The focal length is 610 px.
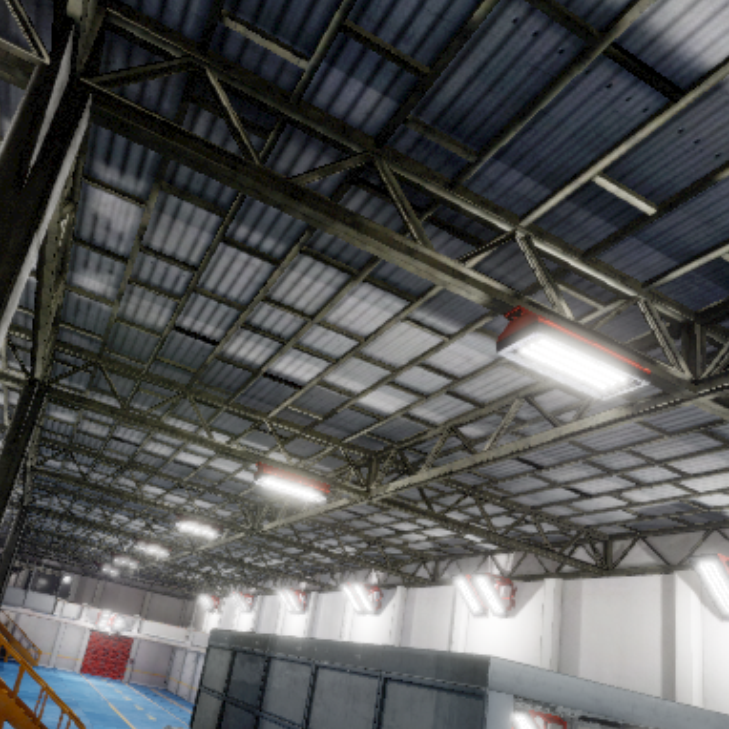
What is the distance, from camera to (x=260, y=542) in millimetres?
27242

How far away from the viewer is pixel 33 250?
445cm

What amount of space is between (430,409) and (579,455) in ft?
11.0

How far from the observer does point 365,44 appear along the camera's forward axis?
5791mm

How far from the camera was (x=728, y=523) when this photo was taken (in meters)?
15.1

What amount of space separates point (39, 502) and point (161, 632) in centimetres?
1799

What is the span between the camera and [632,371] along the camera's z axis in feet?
23.4

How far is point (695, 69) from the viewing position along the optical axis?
5.85 metres

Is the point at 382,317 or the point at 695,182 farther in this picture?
the point at 382,317

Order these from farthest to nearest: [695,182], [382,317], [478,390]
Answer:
[478,390] > [382,317] > [695,182]

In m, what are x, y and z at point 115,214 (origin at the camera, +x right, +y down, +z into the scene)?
(-3.37, -1.97, 8.16)

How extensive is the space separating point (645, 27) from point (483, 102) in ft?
4.24

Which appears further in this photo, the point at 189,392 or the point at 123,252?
the point at 189,392

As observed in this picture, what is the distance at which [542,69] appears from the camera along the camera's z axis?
595cm

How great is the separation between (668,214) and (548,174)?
1380mm

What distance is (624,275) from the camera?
8.11m

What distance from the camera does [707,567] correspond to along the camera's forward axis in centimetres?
1388

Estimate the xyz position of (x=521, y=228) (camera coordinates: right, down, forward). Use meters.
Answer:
(1.67, -1.44, 7.46)

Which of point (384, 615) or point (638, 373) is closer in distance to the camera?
point (638, 373)

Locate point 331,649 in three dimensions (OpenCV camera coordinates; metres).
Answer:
(-0.52, 4.38, 8.83)

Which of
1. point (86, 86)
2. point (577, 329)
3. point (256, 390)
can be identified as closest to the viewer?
point (86, 86)

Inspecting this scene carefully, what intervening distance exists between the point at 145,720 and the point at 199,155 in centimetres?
3159

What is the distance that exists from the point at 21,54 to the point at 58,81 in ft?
2.63
